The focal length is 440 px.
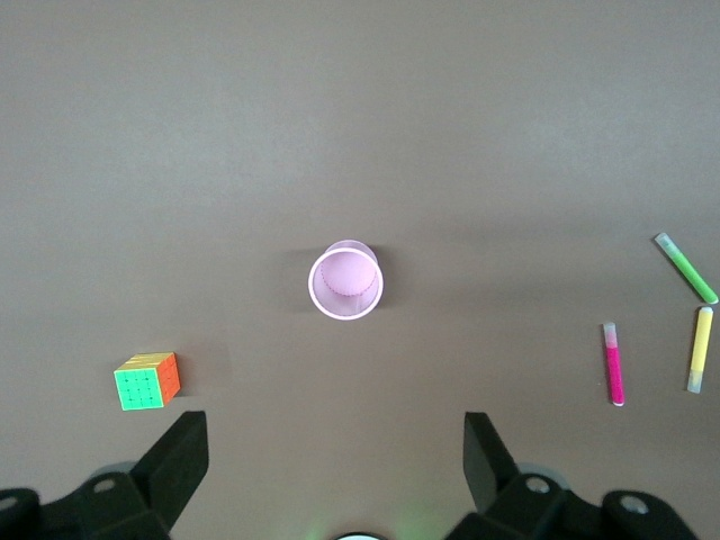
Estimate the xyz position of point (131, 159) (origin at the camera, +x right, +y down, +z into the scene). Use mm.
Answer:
(-317, -158, 591)

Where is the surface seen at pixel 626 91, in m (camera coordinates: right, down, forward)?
(0.348, -0.242, 0.572)

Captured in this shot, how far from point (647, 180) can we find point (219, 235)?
0.599 metres

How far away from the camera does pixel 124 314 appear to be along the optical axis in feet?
2.093

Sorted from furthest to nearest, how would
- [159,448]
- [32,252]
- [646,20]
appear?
[32,252] > [646,20] > [159,448]

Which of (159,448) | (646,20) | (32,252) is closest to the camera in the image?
(159,448)

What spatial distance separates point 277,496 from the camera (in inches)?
27.55

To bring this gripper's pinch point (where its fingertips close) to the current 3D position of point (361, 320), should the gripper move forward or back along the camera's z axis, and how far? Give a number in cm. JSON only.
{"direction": "forward", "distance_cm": 47.4}

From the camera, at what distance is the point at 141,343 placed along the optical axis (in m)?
0.648

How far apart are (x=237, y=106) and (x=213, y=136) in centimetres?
5.3

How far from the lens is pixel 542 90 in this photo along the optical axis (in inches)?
22.50

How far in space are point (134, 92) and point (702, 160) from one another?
0.772 metres

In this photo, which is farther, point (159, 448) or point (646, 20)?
point (646, 20)

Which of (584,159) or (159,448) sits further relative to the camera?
(584,159)

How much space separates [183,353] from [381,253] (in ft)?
1.089

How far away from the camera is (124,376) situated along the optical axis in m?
0.598

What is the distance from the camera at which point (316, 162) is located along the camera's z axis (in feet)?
1.943

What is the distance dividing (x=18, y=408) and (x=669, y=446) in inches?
40.02

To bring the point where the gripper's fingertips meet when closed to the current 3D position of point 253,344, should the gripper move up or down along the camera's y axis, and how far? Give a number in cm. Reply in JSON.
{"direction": "down", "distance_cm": 4.2}

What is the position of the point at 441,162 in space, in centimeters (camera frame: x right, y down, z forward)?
(10.6, -15.2, 59.2)

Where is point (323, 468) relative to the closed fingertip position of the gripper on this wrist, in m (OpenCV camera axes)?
(-0.053, 0.245, 0.524)

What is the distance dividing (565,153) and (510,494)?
0.584 meters

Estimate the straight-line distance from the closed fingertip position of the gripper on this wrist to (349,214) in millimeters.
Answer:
466

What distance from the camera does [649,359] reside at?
0.650 m

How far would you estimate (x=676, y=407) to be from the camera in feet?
2.183

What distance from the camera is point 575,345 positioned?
646mm

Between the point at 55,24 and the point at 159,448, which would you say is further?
the point at 55,24
